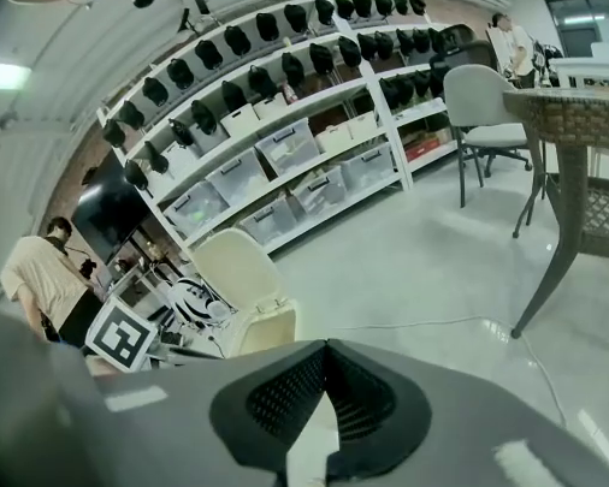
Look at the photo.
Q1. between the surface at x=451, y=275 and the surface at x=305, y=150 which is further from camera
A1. surface at x=305, y=150

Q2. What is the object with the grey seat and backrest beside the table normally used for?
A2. It is normally used for sitting on.

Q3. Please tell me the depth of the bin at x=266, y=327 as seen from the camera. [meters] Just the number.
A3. 0.472

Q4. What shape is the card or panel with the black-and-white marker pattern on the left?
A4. It is square.

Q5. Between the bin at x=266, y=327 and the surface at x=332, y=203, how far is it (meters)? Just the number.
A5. 1.208

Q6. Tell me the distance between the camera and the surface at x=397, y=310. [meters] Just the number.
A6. 0.684

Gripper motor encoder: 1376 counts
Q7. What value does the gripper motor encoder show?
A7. The gripper motor encoder reads 1376 counts.

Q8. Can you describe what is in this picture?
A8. A wide-angle view from a gripper shows a room with white shelves holding rows of black items and clear plastic boxes, an open cream-colored bin, a chair and a table on the right, and people in the background.

